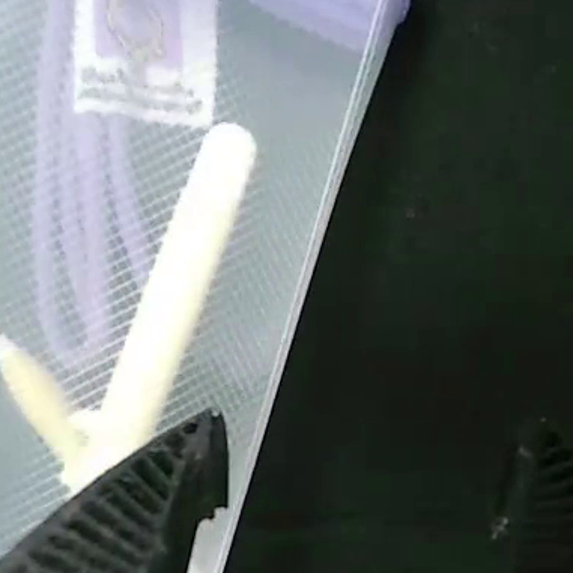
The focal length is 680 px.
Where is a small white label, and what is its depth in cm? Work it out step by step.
Location: (143, 41)
Edge pixels: (75, 58), (215, 58)
Apparent size = 215 - 75 = 140 px
True size ~ 2.9 cm
Distance from the camera = focal length * true size / apparent size = 680 * 2.9 / 140 = 14.1 cm
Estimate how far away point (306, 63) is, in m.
0.147
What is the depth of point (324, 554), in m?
0.163
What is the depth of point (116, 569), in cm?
9.3
